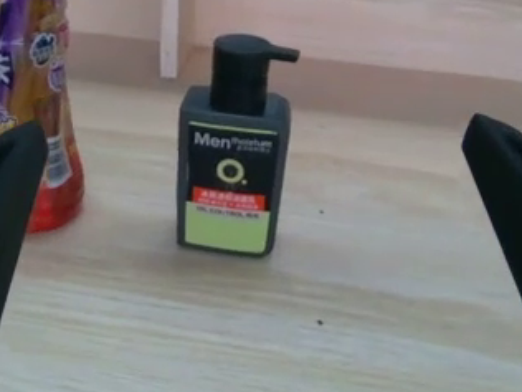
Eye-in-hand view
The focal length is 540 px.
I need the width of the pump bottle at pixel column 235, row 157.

6.2 centimetres

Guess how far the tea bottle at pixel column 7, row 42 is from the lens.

28.4 centimetres

